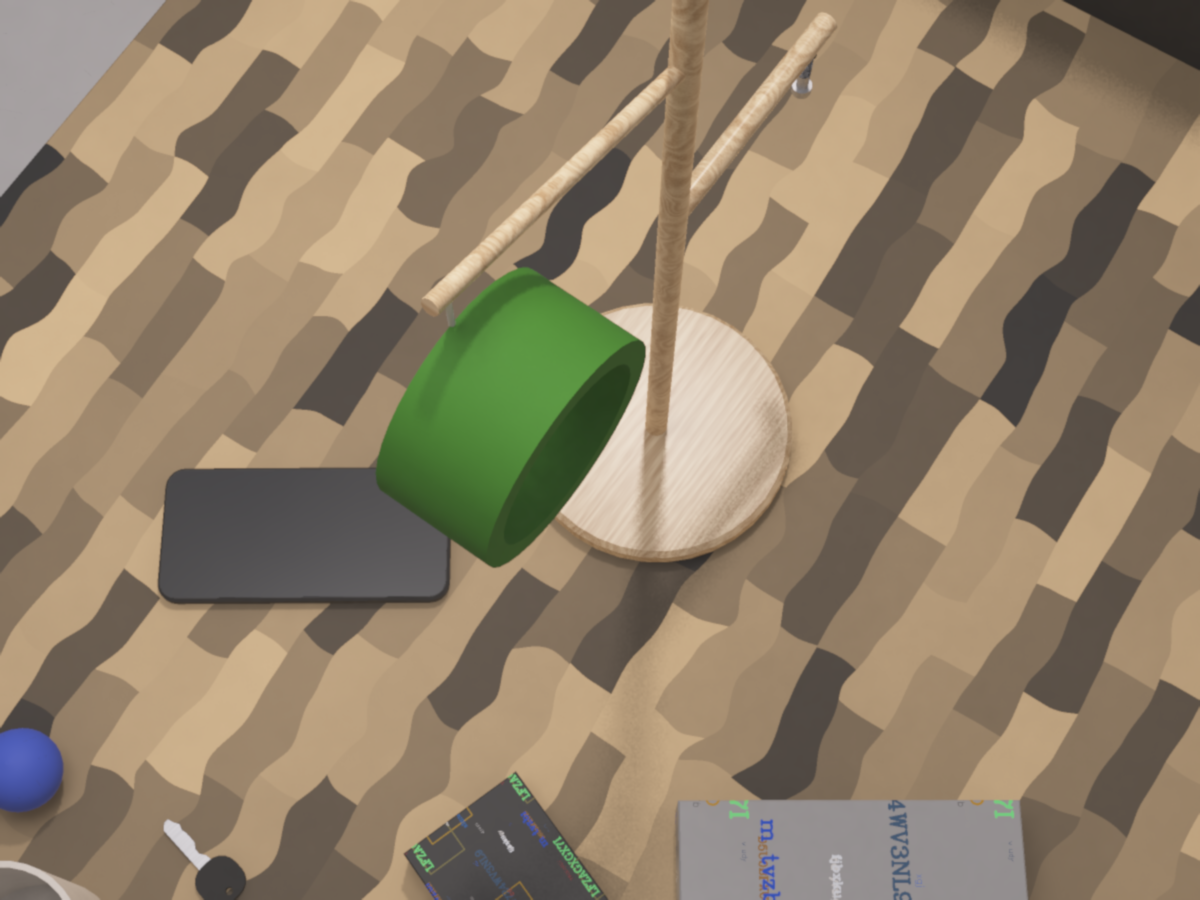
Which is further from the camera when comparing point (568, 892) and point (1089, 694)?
point (1089, 694)

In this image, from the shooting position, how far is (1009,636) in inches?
37.77

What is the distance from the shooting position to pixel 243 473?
3.227 feet

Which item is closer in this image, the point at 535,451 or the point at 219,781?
the point at 535,451

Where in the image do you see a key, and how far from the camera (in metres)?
(211, 869), 0.914 metres

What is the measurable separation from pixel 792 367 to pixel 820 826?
0.268 m

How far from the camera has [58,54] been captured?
218.6cm

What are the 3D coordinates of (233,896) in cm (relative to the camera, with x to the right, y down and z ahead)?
(-18.9, 23.0, 90.9)

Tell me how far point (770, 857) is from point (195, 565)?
0.347 meters

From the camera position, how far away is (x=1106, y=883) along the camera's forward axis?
0.914m

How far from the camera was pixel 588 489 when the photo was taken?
3.195 ft

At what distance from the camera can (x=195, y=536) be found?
0.971 metres

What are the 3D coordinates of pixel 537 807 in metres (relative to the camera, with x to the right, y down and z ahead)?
(-0.032, 0.182, 0.900)

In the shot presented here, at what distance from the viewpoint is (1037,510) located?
984 millimetres

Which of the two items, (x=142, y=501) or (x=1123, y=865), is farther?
(x=142, y=501)

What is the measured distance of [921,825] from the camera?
88.8 centimetres

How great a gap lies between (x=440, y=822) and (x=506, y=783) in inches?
1.89

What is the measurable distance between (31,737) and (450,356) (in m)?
0.441
